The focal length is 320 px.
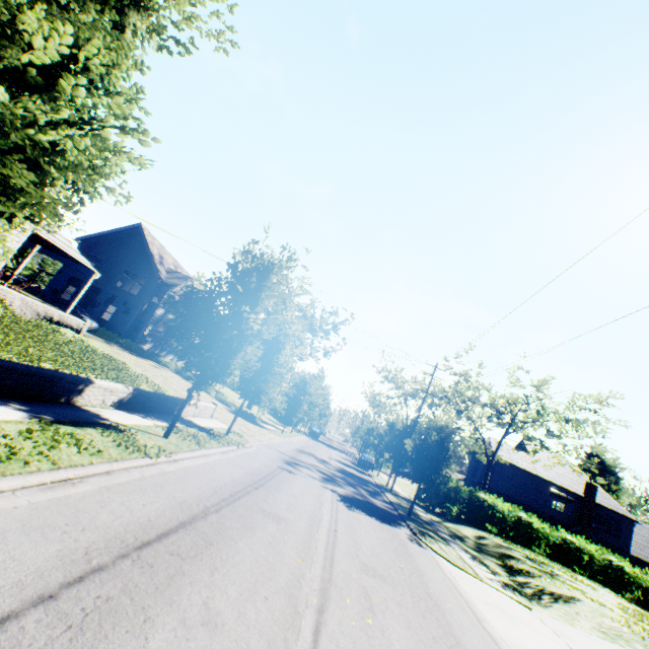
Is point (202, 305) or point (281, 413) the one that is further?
point (281, 413)

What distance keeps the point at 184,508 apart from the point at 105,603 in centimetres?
312

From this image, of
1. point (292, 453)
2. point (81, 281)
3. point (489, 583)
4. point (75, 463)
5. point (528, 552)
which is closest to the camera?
point (75, 463)

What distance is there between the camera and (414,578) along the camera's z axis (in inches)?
344

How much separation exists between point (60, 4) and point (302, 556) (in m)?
9.13

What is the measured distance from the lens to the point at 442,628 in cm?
660

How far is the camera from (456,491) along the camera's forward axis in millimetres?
28812

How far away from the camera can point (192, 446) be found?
35.6 ft

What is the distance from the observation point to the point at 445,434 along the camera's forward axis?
1883 centimetres

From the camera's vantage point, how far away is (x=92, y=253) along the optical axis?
3356 cm

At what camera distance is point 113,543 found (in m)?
4.41

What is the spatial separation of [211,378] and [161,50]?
327 inches

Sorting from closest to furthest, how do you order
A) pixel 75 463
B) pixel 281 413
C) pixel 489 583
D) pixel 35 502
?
pixel 35 502, pixel 75 463, pixel 489 583, pixel 281 413

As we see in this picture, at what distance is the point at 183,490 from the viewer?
7.27m

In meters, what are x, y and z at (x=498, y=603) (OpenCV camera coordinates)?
(5.37, 8.62, 10.02)

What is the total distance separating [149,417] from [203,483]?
16.9ft

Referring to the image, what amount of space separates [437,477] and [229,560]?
15.4m

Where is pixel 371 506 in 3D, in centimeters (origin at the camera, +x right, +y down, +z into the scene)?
(241, 931, 1659)

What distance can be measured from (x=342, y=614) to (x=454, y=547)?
13.6 meters

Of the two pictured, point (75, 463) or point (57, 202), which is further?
point (75, 463)

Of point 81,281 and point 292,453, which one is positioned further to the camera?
point 81,281

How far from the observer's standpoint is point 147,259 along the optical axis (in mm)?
33094

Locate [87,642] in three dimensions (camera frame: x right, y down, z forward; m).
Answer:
(-2.13, 2.86, 2.92)
